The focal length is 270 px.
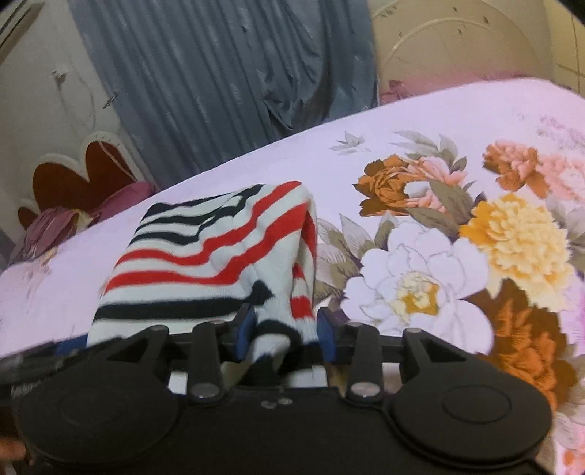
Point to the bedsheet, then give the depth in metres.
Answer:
(420,255), 0.205 metres

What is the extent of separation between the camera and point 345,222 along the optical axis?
0.866 ft

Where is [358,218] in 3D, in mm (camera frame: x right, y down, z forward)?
(70, -29, 262)

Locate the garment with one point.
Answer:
[205, 255]

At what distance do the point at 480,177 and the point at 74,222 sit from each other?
1.86 m

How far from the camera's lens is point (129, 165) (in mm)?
1416

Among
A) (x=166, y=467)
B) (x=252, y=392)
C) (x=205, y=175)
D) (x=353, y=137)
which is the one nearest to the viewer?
(x=166, y=467)

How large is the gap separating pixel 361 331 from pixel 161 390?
2.72 inches

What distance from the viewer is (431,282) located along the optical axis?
185 mm

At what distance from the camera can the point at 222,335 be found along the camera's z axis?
0.10 meters

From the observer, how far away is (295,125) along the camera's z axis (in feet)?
4.25

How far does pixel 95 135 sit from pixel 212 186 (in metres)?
1.48

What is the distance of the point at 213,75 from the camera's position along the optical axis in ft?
3.76

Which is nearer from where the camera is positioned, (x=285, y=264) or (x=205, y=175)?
(x=285, y=264)

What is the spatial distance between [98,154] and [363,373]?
6.071ft

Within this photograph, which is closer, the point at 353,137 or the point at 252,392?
the point at 252,392

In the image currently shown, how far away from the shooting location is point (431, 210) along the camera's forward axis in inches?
9.18

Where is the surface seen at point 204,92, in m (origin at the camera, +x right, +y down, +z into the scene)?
(-0.430, -0.815, 1.204)

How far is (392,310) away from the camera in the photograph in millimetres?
183
